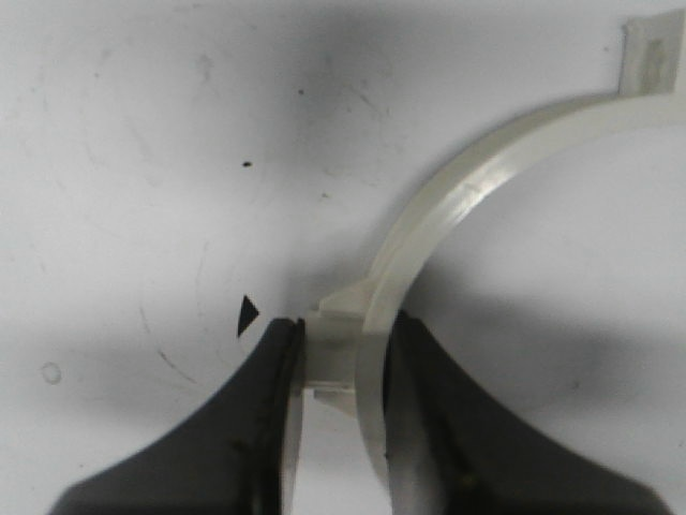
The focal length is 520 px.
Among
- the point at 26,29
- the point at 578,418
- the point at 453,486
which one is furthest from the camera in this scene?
the point at 578,418

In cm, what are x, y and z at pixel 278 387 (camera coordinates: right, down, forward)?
(-1.1, 2.6, 8.9)

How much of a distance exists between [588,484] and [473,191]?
2.52 inches

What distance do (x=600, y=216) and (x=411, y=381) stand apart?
0.066 meters

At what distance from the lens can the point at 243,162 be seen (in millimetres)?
122

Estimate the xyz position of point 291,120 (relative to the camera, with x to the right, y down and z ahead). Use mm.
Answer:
(-12, -26, 120)

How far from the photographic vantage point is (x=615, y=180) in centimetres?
12.4

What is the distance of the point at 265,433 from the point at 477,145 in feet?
0.258

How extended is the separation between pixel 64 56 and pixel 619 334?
0.479 feet

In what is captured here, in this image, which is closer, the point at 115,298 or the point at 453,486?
the point at 453,486

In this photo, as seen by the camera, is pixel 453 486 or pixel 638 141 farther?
pixel 638 141

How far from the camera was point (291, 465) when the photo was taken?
9.8 cm

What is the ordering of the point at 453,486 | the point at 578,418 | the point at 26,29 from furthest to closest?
the point at 578,418 → the point at 26,29 → the point at 453,486

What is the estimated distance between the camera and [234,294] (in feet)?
0.424

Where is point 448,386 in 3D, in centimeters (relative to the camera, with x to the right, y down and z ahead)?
(1.8, 2.6, 9.0)

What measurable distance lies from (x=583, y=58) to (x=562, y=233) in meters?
0.040

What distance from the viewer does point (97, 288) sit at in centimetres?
12.9

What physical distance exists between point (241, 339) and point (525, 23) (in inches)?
3.90

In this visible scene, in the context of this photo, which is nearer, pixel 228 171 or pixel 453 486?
pixel 453 486

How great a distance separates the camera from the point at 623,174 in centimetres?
12.4

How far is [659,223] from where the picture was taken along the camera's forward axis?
0.414 ft

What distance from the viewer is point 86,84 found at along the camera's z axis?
0.118m

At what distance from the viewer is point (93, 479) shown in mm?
60
